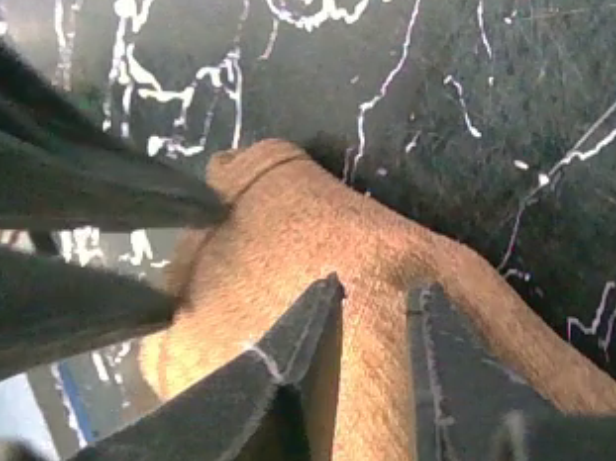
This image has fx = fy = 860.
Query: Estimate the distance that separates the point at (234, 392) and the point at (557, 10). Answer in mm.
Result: 79 mm.
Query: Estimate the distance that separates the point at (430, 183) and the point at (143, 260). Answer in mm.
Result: 160 mm.
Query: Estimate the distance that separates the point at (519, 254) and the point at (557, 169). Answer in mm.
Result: 19 mm.
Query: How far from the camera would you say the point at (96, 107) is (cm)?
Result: 31.1 cm.
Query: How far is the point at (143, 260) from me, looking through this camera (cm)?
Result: 30.5 cm.
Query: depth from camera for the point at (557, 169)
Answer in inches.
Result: 5.5 in.
